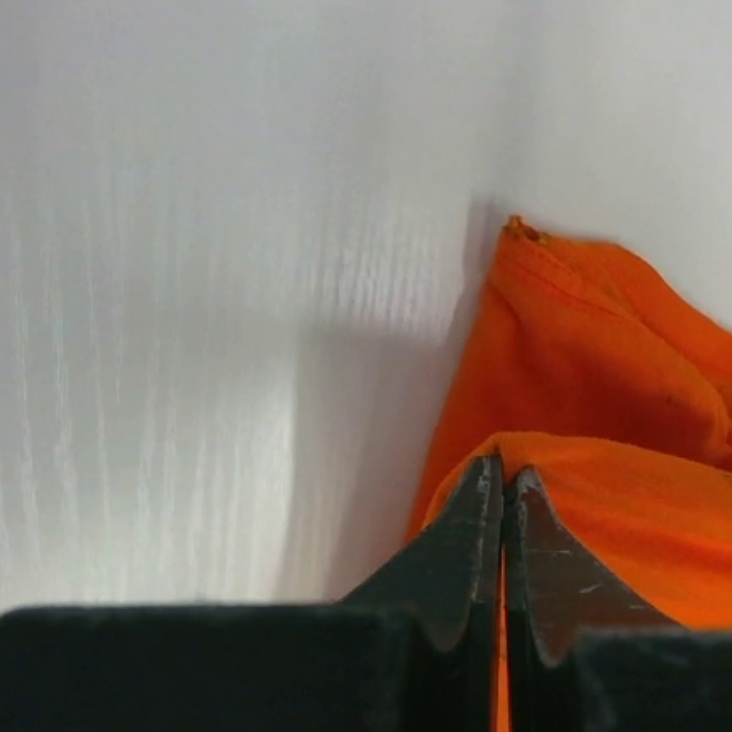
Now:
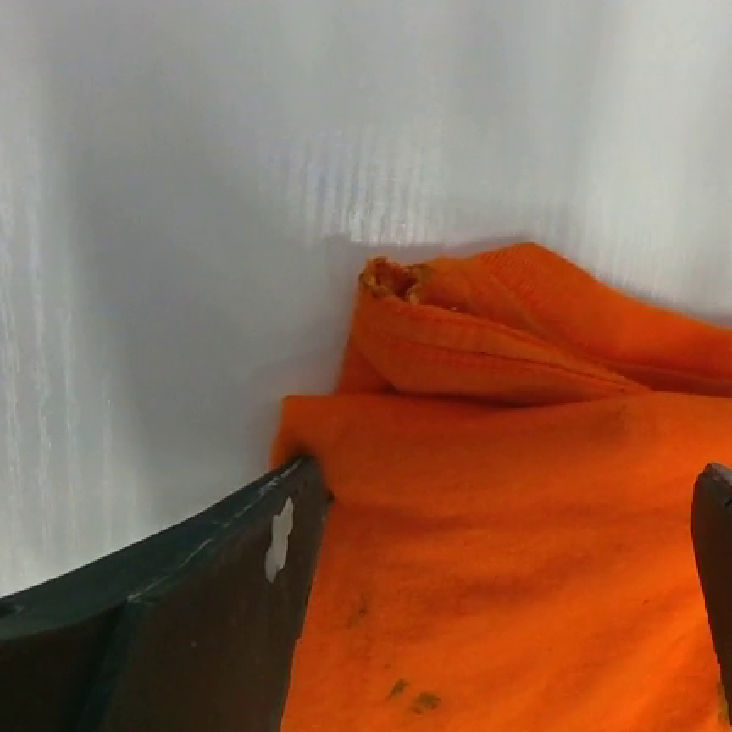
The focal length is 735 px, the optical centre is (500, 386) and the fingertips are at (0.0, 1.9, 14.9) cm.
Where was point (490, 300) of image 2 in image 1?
[591, 272]
